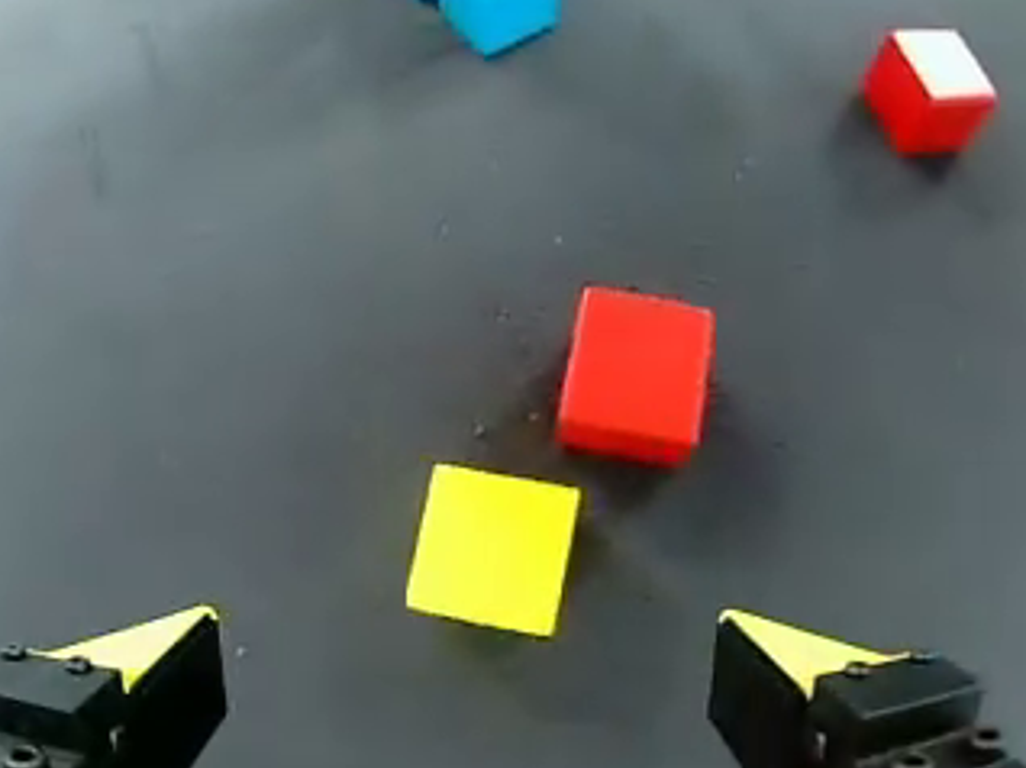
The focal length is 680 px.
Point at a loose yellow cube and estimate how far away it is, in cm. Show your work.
Position in the image: (498, 550)
Edges: (477, 623), (508, 474)
Span in pixels = √((508 − 477)² + (623 − 474)²) = 152 px
True span ≈ 3.1 cm
Distance = focal length × true span ÷ span in pixels = 680 × 3.1 ÷ 152 = 13.9 cm
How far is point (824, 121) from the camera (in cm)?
18.6
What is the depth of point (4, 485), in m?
0.19
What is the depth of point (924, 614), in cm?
13.9
